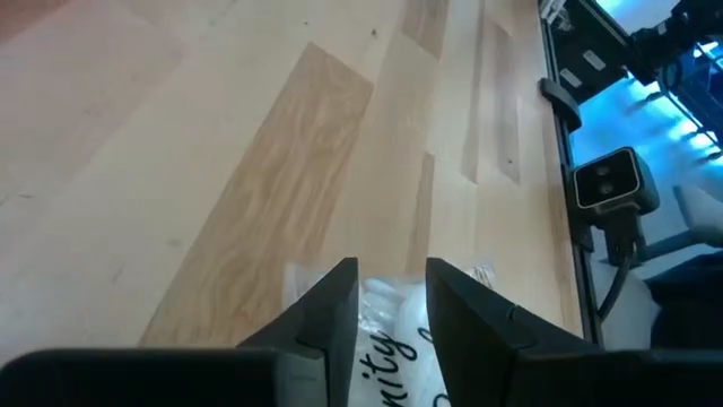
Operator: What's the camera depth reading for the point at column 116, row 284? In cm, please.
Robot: 11.5
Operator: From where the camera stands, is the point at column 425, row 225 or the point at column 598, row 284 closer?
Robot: point at column 425, row 225
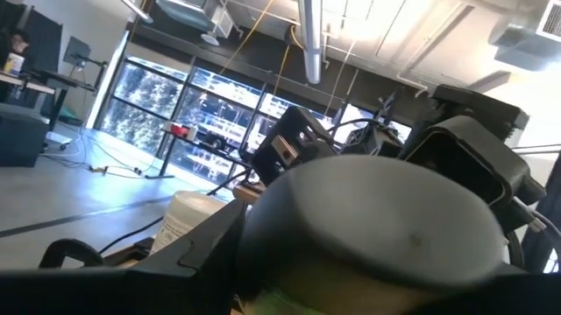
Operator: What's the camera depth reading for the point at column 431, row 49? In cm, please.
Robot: 337.5
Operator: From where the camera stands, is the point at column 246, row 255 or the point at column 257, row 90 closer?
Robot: point at column 246, row 255
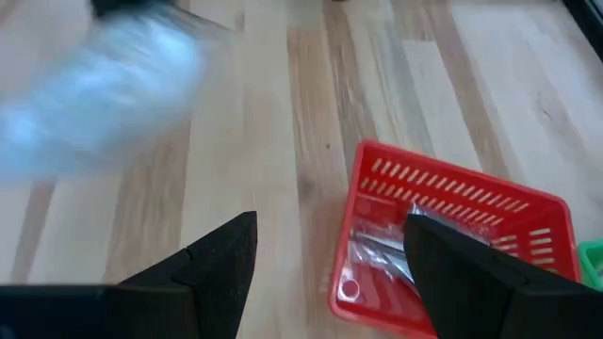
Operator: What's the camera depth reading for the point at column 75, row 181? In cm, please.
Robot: 22.3
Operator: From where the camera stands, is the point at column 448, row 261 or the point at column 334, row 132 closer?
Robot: point at column 448, row 261
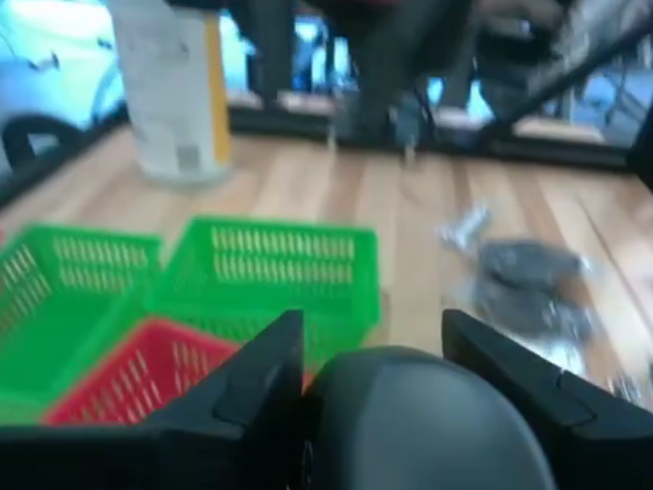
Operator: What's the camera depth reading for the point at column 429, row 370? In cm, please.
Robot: 6.3
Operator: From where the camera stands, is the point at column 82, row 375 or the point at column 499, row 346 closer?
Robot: point at column 499, row 346
